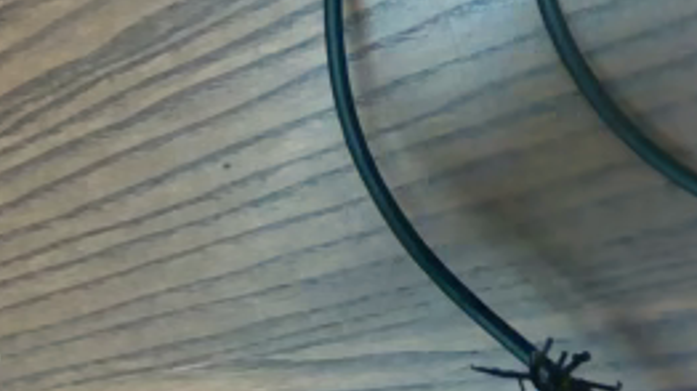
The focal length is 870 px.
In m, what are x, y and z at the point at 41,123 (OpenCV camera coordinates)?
(-0.094, -0.022, 0.256)

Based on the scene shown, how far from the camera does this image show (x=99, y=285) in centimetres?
26.1

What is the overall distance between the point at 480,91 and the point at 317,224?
57mm

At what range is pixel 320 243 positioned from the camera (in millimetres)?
242

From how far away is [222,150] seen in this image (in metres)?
0.243

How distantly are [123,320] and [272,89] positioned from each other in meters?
0.086

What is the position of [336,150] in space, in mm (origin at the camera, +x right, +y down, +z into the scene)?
(-4, -12, 235)

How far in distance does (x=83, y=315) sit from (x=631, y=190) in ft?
0.529

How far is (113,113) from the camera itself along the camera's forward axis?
0.818 feet

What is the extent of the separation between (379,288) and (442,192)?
32 mm

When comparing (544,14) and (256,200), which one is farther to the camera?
(256,200)

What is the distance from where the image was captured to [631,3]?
211 mm

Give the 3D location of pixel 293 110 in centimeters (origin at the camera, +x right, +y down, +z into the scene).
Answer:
(-1.5, -2.3, 23.6)

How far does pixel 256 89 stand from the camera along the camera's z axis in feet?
0.778

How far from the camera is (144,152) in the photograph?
9.80 inches

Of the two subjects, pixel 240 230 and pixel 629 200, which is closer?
pixel 629 200

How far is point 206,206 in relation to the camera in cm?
24.8

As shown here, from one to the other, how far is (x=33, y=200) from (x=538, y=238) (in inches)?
5.89

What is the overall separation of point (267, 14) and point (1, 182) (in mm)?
103

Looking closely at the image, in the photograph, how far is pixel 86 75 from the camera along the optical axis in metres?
0.249
